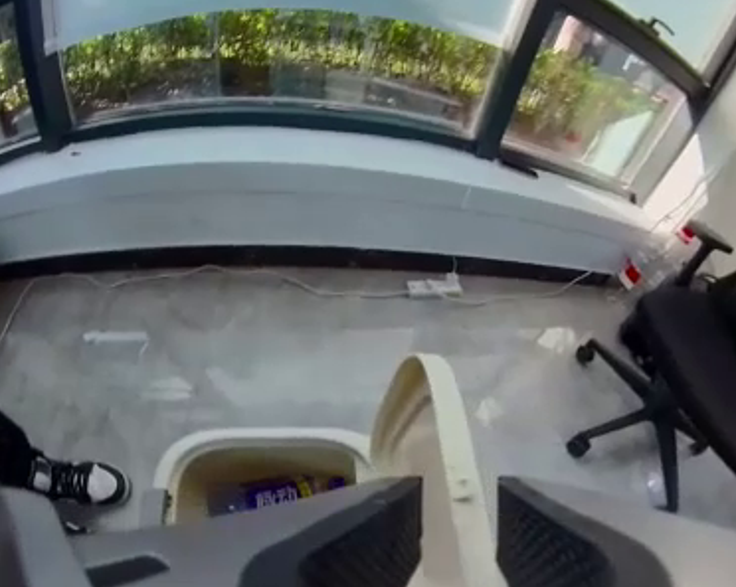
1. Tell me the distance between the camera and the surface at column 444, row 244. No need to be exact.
Looks like 40 inches.
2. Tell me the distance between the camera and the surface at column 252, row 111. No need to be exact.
Looks like 38 inches.
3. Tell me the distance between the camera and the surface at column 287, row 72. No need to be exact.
Looks like 37 inches.
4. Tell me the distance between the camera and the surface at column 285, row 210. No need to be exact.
Looks like 36 inches.
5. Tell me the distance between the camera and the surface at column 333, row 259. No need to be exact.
Looks like 42 inches.
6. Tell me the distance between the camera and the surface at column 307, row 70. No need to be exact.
Looks like 37 inches.
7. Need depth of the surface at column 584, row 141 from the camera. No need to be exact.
Looks like 41 inches.
